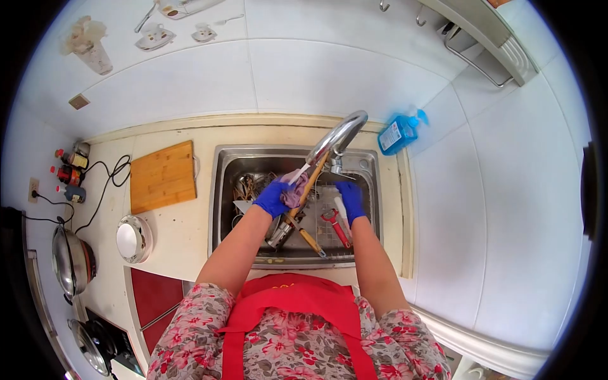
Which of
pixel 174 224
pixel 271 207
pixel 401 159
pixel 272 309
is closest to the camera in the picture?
pixel 272 309

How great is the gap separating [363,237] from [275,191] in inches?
9.26

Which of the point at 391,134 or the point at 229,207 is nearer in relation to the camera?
the point at 391,134

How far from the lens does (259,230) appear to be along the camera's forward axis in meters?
0.405

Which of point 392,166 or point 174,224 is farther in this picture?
point 392,166

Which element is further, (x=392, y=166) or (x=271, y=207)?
(x=392, y=166)

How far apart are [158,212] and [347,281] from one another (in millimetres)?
723

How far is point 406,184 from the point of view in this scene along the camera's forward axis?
2.202 ft

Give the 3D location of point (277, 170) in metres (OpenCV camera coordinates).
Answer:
(-0.090, -0.093, 0.837)

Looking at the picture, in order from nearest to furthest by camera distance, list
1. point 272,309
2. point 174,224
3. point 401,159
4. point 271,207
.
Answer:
point 272,309
point 271,207
point 174,224
point 401,159

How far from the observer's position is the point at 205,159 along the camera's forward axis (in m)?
0.646

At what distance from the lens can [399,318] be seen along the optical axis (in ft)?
0.773

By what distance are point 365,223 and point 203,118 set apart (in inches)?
24.90

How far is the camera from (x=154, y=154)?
633mm

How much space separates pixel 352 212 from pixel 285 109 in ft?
1.346

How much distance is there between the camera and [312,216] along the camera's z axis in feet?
2.786

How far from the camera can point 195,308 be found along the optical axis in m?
0.223

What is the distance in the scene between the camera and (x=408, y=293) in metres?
0.573

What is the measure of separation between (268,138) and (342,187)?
331mm

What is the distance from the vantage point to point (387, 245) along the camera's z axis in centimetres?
66.0

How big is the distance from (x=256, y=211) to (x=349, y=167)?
1.408 ft

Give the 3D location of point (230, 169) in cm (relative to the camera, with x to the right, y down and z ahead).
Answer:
(-26.7, -8.8, 72.7)

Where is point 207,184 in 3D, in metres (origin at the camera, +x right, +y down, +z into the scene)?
(-0.322, -0.025, 0.633)
